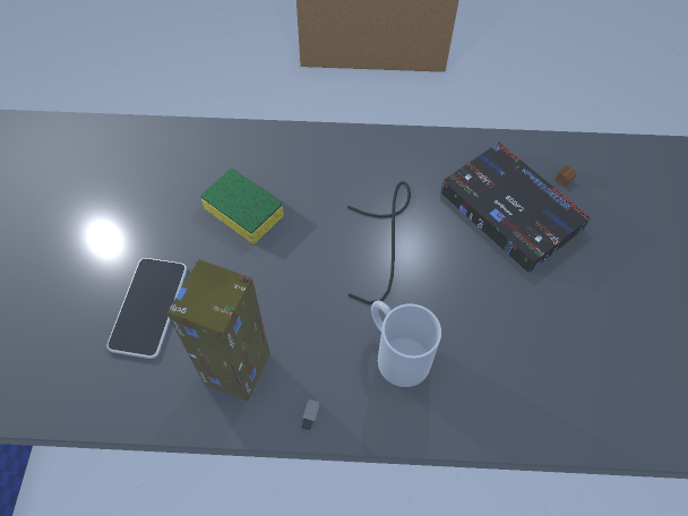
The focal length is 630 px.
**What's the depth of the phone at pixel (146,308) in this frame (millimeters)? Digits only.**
915

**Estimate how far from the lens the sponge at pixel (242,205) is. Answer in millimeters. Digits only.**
977

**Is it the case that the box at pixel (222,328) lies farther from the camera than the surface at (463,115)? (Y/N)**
N

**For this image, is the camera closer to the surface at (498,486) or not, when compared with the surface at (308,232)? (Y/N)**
N

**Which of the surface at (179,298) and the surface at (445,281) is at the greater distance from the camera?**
surface at (445,281)

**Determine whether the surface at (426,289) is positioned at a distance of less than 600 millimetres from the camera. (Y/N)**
N

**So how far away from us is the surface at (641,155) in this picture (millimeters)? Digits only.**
1081

